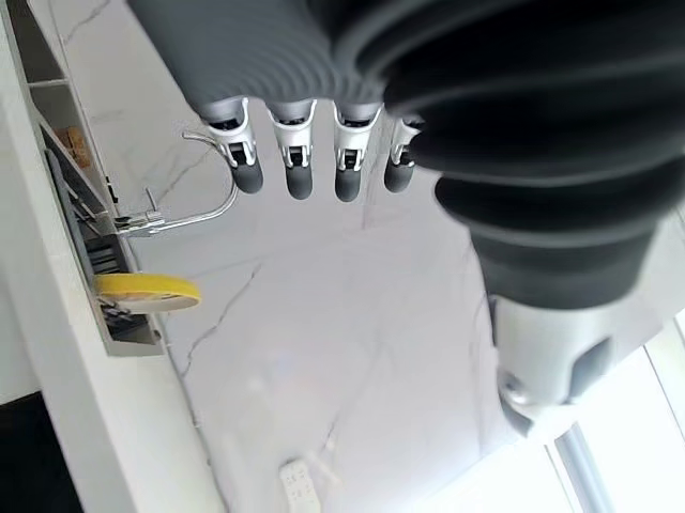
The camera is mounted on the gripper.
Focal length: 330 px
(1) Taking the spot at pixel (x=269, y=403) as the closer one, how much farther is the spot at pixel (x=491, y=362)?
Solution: Around 0.260m
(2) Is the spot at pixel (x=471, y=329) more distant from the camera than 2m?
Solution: No
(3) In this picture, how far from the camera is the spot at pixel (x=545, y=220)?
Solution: Around 0.061m
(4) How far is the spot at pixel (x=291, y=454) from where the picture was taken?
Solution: Around 0.902m
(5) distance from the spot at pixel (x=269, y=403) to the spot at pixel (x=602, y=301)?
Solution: Around 0.944m
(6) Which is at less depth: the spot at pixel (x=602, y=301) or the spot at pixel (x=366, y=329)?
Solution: The spot at pixel (x=602, y=301)
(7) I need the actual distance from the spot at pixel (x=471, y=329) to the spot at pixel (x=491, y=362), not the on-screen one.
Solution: Around 0.137m
